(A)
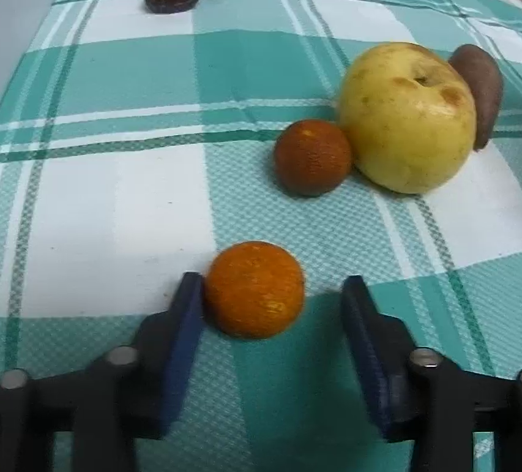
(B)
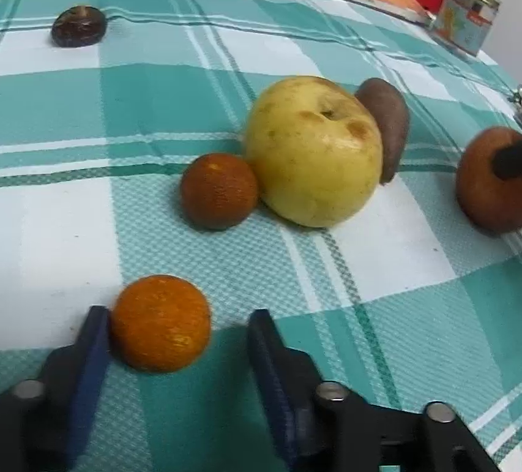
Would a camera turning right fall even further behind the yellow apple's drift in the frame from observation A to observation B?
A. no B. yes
B

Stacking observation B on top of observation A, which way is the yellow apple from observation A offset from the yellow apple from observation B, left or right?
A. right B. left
A

